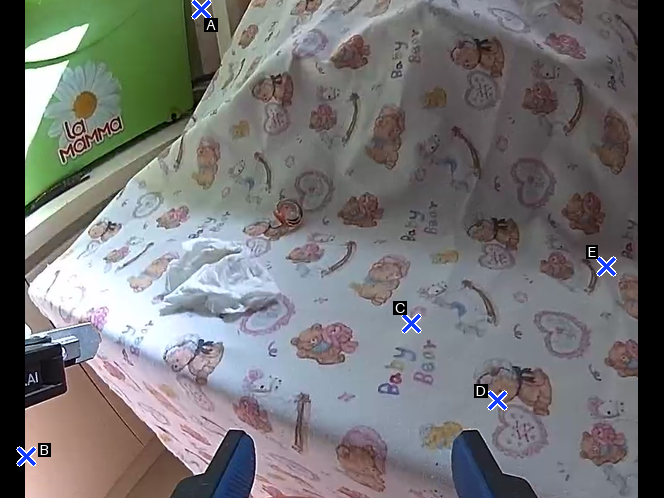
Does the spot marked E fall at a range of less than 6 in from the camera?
No.

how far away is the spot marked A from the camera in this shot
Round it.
Approx. 23 in.

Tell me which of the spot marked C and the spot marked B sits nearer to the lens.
The spot marked C.

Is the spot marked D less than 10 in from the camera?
Yes.

